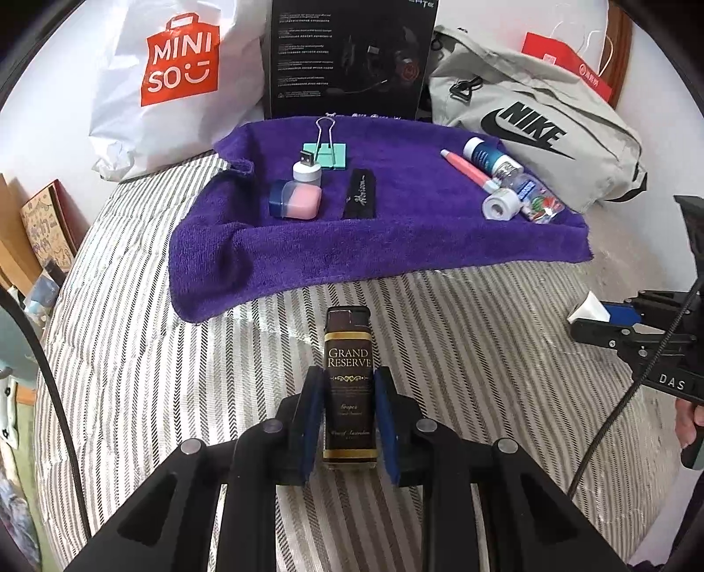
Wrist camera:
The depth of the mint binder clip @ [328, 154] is 9.1 inches.
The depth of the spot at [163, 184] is 9.0 inches.
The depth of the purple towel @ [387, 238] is 5.9 inches.
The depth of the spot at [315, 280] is 6.4 inches.
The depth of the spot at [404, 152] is 10.9 inches.
